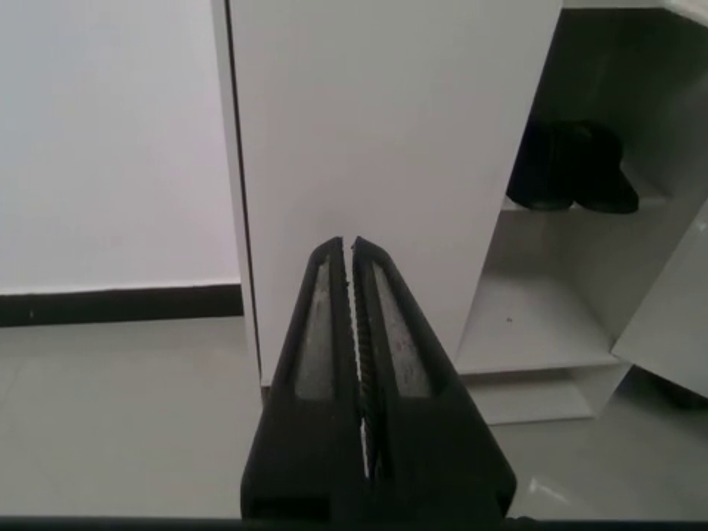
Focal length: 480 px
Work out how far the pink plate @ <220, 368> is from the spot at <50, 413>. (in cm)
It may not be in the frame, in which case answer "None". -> None
